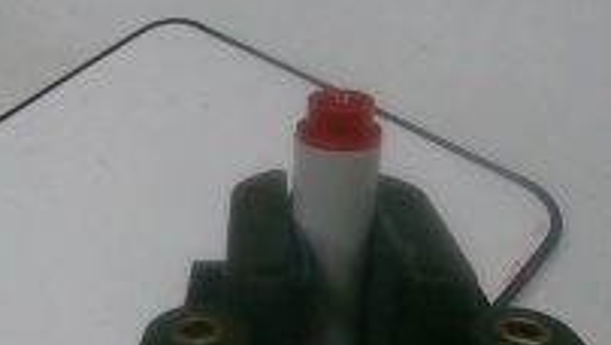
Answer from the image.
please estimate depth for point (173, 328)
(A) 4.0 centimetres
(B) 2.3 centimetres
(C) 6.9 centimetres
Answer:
C
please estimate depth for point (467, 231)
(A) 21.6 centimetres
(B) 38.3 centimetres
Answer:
A
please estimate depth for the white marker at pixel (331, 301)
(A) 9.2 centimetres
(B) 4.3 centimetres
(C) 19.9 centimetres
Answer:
A
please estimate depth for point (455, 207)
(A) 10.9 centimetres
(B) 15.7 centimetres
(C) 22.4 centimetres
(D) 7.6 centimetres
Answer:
C
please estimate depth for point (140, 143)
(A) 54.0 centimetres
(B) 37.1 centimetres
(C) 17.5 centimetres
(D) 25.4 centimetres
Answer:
D
